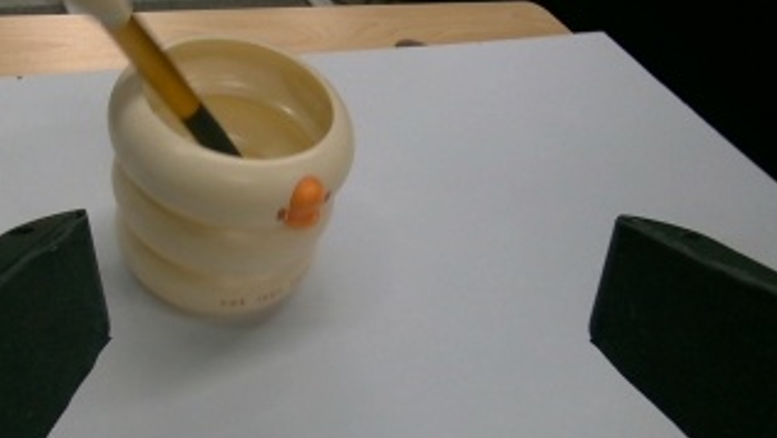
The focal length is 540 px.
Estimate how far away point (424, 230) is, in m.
0.343
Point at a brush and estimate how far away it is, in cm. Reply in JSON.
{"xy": [153, 67], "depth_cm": 17.4}
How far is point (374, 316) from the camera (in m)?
0.294
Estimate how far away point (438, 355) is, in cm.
28.9
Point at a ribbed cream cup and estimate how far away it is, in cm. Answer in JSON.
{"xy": [227, 175], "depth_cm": 19.2}
